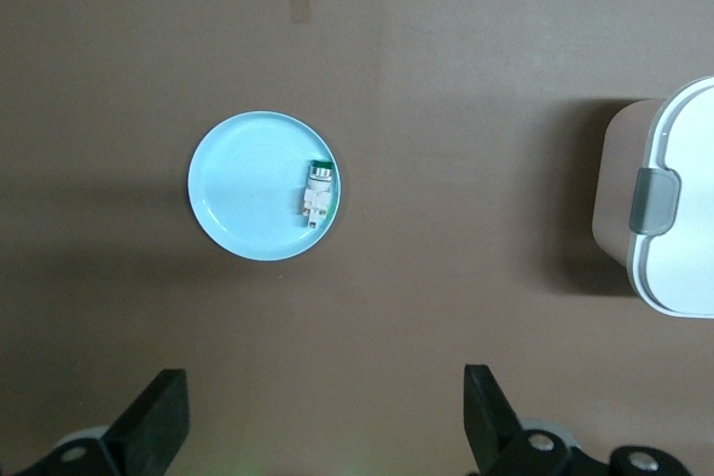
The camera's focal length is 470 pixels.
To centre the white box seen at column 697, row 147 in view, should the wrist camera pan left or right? right
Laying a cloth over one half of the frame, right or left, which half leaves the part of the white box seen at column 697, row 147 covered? right
